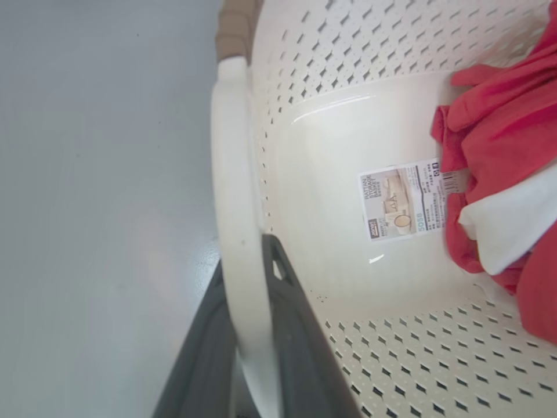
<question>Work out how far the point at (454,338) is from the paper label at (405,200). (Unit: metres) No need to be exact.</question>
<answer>0.10 m</answer>
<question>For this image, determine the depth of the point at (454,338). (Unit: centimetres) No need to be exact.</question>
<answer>19 cm</answer>
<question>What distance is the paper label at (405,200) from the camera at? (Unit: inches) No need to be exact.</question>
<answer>9 in</answer>
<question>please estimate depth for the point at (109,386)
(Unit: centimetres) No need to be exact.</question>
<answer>21 cm</answer>
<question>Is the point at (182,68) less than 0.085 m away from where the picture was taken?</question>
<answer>No</answer>
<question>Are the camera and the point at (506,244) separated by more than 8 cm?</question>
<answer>Yes</answer>
